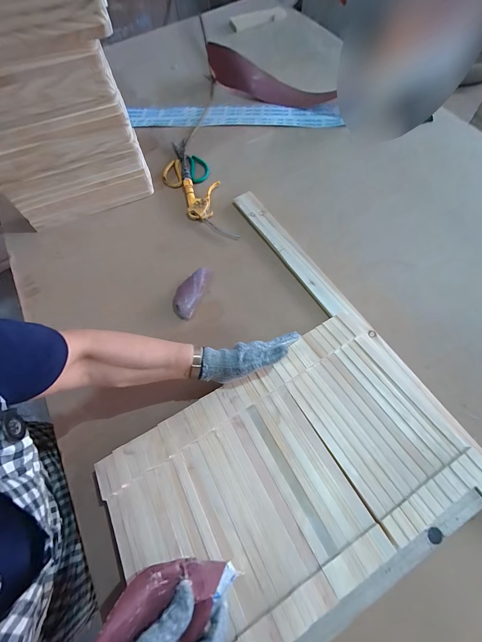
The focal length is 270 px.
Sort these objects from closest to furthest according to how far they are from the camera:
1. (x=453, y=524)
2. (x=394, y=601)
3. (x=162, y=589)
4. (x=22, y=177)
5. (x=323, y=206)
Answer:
(x=162, y=589) → (x=453, y=524) → (x=394, y=601) → (x=22, y=177) → (x=323, y=206)

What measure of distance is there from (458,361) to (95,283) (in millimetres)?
794

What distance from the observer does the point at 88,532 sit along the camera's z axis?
1.615 feet

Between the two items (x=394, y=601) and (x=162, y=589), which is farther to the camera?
(x=394, y=601)

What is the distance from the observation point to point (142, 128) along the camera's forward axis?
843mm

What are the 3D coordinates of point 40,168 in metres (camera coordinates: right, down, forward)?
(-0.417, -0.318, 0.561)

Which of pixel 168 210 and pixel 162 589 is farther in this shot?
pixel 168 210

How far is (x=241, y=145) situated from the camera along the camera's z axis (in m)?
0.817

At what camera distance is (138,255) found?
684mm

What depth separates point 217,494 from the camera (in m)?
0.396

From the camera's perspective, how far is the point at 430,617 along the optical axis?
41.4 cm

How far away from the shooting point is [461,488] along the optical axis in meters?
0.357

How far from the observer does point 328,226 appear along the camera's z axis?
26.54 inches

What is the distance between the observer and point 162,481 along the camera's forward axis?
1.319 feet

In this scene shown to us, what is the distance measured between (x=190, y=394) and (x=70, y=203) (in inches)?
21.56

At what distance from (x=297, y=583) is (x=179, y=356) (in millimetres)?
323

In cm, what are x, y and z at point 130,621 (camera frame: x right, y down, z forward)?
(-11.5, 31.2, 28.0)

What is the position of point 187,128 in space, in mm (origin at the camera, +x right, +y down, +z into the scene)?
(-169, -608, 850)

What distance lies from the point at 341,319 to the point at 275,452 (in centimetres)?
25.8

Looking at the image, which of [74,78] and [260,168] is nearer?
[74,78]

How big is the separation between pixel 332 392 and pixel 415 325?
0.807ft

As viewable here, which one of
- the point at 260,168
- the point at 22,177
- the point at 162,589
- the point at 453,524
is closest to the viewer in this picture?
the point at 162,589
